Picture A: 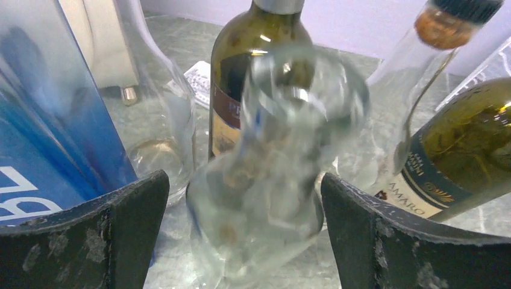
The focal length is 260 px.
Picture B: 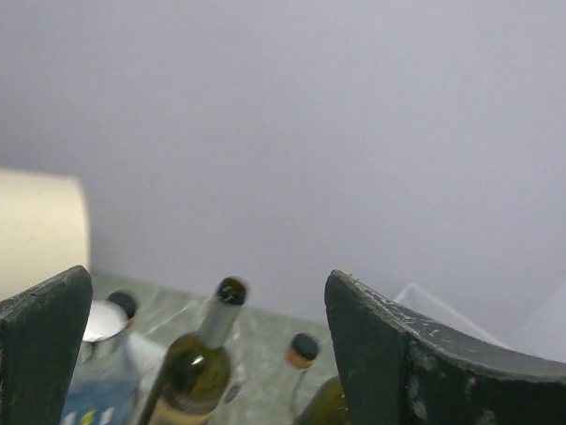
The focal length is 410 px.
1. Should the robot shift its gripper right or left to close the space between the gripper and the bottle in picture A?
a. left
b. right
b
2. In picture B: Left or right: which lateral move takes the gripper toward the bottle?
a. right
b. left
b
